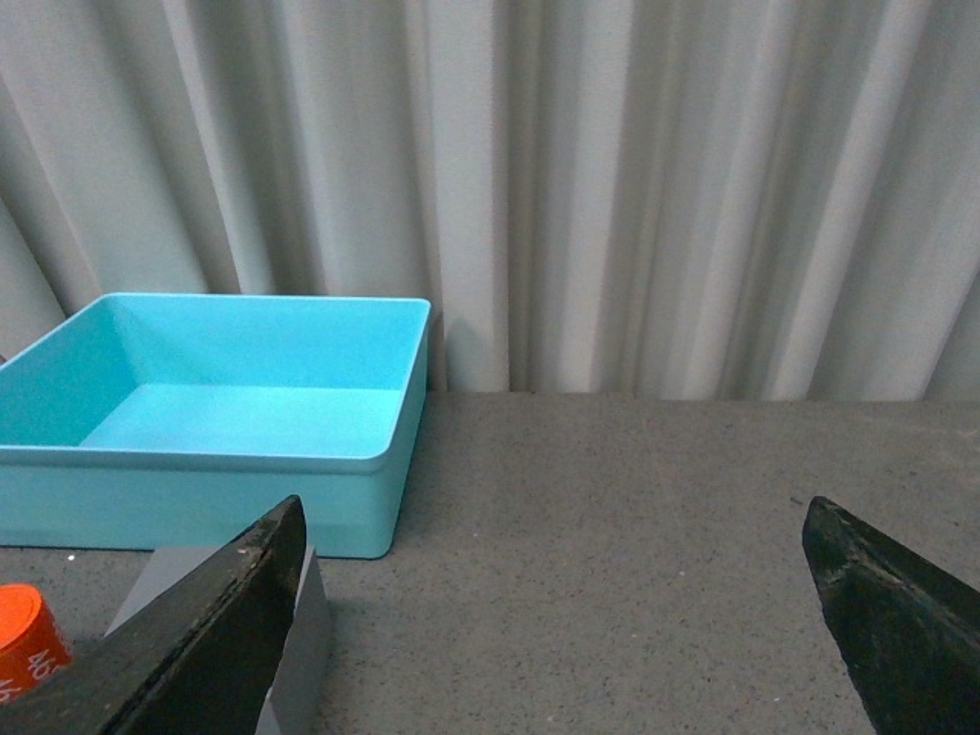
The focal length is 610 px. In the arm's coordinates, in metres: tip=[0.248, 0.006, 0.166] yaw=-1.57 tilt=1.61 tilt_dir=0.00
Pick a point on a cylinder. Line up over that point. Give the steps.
Cylinder: at (28, 636)
Going straight down, the gripper lands: below the image
Offset right in the image ≈ -0.235 m
Offset up in the image ≈ 0.120 m
Image right, in the arm's axes = (cos(yaw), sin(yaw)) = (cos(-1.57), sin(-1.57)) = (0.001, -1.000)
Image up, in the arm's axes = (-sin(yaw), cos(yaw)) = (1.000, 0.001)
Move = offset right × image right + offset up × image up = -0.235 × (0.001, -1.000) + 0.120 × (1.000, 0.001) = (0.120, 0.235) m
Goal = tip + move = (0.248, 0.006) + (0.120, 0.235) = (0.368, 0.241) m
Distance to move = √(0.120² + 0.235²) = 0.264 m
Lined up before moving (within 0.02 m)? 0.264 ≥ 0.02, so no
